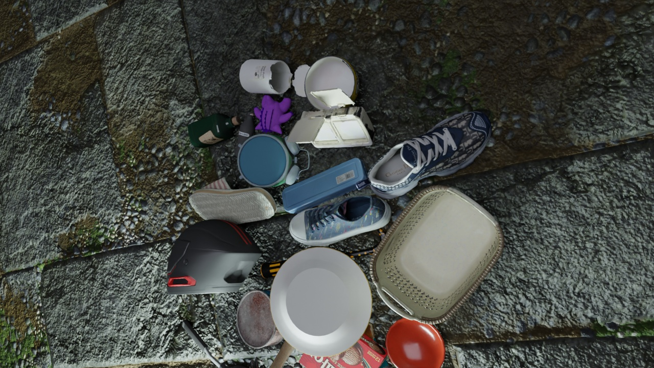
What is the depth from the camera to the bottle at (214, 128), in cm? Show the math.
Edges: (189, 138), (240, 118)
Actual span across the view ≈ 13.2 cm
Apparent span = √((240 − 189)² + (138 − 118)²) = 55 px
Focal length ≈ 470 px
Depth = focal length × actual span ÷ apparent span = 470 × 13.2 ÷ 55 = 112.8 cm
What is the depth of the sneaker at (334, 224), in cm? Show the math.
Edges: (290, 234), (389, 206)
Actual span across the view ≈ 21.9 cm
Apparent span = √((389 − 290)² + (234 − 206)²) = 103 px
Depth = focal length × actual span ÷ apparent span = 470 × 21.9 ÷ 103 = 99.9 cm
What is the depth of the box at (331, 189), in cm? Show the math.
Edges: (283, 204), (366, 169)
Actual span across the view ≈ 20.1 cm
Apparent span = √((366 − 283)² + (204 − 169)²) = 90 px
Depth = focal length × actual span ÷ apparent span = 470 × 20.1 ÷ 90 = 105.0 cm
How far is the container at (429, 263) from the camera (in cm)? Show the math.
Edges: (475, 201), (393, 311)
Actual span across the view ≈ 25.7 cm
Apparent span = √((475 − 393)² + (311 − 201)²) = 137 px
Depth = focal length × actual span ÷ apparent span = 470 × 25.7 ÷ 137 = 88.2 cm
